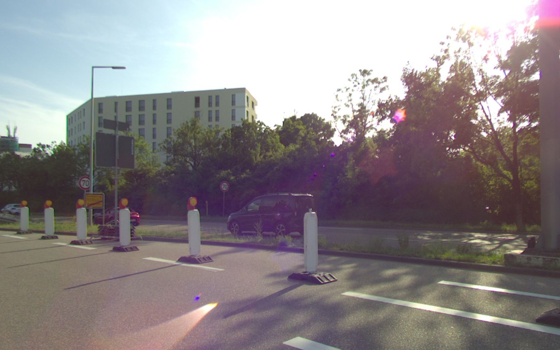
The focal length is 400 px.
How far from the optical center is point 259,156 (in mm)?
39530

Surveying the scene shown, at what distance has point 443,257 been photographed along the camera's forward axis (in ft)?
27.7

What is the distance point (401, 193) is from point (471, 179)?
471cm

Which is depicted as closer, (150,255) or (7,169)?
(150,255)

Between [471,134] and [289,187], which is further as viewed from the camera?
[289,187]

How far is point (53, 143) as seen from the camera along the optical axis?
5873 centimetres

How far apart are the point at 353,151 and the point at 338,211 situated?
17.4m

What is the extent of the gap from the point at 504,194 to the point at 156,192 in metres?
30.4

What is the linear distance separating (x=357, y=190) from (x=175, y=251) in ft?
70.4

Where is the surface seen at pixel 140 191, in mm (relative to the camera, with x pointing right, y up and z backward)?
(-14775, -1708, -42702)

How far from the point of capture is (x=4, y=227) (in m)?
22.3

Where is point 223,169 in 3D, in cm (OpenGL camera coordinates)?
(-519, 44, -3668)

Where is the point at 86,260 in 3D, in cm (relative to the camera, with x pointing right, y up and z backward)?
(-486, -208, -1005)

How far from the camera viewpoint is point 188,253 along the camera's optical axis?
426 inches

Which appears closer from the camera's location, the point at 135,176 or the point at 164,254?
the point at 164,254

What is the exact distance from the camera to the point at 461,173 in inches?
954

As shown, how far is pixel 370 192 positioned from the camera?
30.7 meters

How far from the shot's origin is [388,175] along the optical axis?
2825 centimetres

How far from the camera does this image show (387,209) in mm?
27031

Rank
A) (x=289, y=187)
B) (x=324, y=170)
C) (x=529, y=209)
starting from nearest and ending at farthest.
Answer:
(x=529, y=209) < (x=324, y=170) < (x=289, y=187)

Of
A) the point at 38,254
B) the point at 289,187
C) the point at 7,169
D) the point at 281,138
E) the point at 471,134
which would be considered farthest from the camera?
the point at 7,169

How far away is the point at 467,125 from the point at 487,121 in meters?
1.15

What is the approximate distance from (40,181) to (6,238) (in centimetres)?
4716
